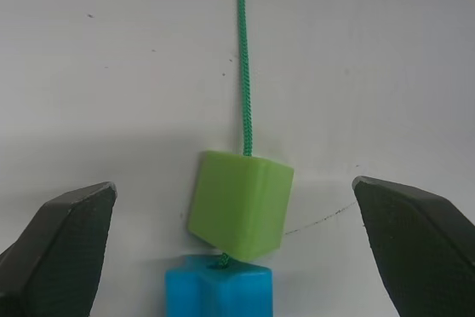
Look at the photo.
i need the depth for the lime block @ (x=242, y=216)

about 0.099 m

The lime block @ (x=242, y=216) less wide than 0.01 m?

no

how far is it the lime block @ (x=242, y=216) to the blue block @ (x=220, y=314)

about 0.028 m

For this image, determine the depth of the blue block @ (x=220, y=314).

about 0.094 m

